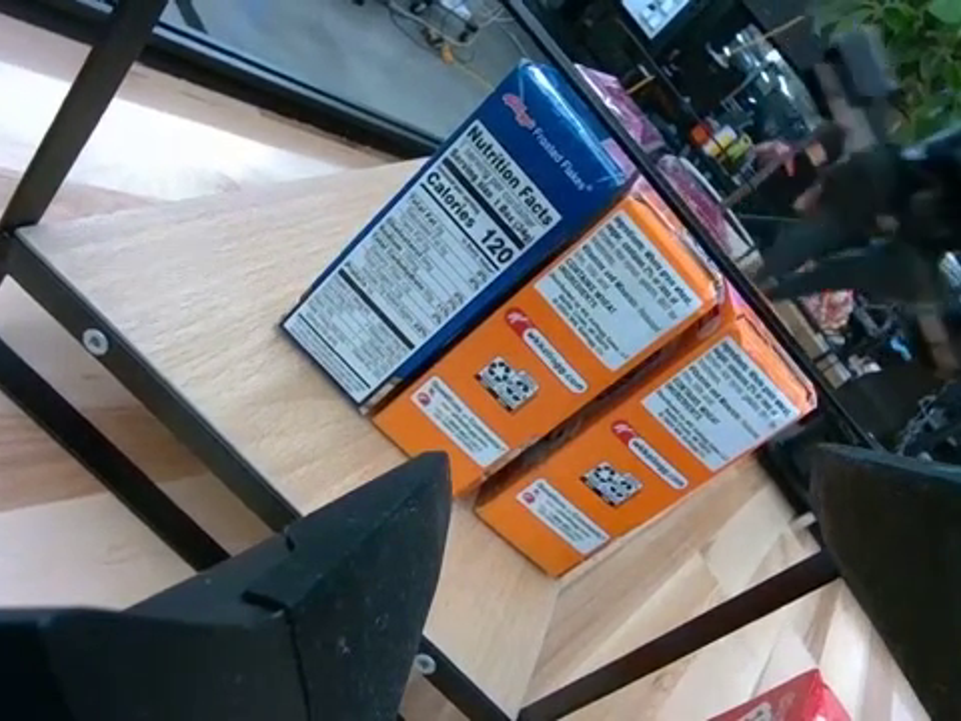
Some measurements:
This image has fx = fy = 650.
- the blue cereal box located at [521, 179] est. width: 4.2 cm
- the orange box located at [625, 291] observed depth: 18.4 cm
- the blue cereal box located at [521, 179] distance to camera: 17.5 cm
